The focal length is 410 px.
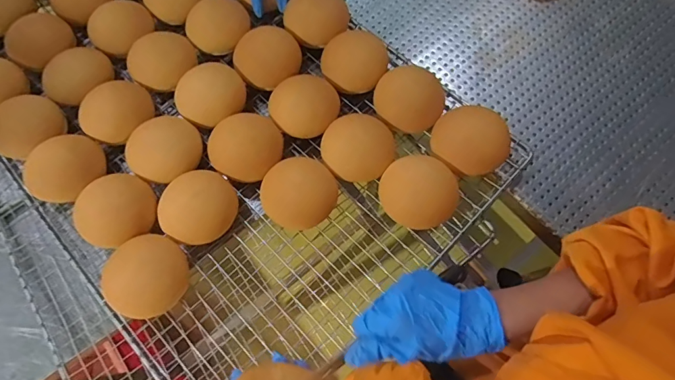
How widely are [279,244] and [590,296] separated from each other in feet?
1.13

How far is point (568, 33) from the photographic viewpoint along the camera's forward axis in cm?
66.4

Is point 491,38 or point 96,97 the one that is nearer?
point 96,97

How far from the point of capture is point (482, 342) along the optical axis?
0.35 meters

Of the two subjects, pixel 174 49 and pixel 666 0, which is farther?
pixel 666 0

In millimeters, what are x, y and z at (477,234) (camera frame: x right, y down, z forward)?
(178, 56, 523)

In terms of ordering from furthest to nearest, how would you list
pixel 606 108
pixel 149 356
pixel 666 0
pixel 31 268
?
1. pixel 666 0
2. pixel 606 108
3. pixel 31 268
4. pixel 149 356

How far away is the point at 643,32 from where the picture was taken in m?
0.65

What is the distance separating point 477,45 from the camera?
661 mm

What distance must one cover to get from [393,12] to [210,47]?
0.30m

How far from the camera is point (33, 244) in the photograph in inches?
22.22

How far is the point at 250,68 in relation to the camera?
0.59 m

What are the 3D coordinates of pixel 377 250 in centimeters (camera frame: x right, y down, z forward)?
(5.1, 7.8, 52.6)

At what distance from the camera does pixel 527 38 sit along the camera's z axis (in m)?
0.67

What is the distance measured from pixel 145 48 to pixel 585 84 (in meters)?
0.66

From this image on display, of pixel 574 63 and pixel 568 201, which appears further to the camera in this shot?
pixel 574 63

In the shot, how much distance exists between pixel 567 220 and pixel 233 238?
1.459 feet

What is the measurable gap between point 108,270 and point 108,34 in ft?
1.22

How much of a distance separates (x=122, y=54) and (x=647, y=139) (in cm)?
78.5

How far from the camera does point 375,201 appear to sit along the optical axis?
1.800 ft

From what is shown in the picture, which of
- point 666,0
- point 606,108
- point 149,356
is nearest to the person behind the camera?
point 149,356

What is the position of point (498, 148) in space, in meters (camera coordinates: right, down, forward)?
(0.209, -0.054, 0.534)

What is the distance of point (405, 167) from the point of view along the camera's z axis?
0.54m
